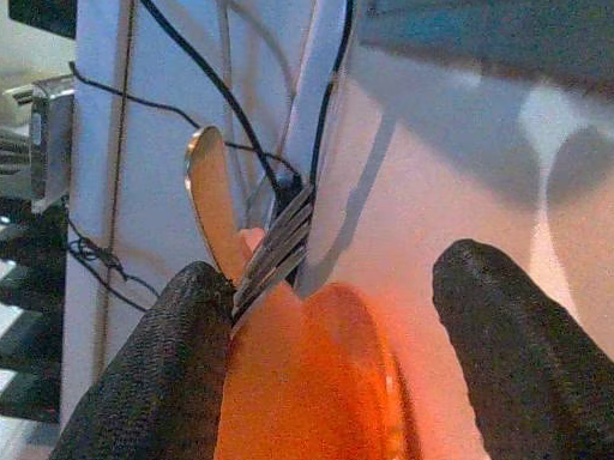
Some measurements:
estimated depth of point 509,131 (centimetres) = 14
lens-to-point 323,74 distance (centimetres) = 46
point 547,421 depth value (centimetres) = 6
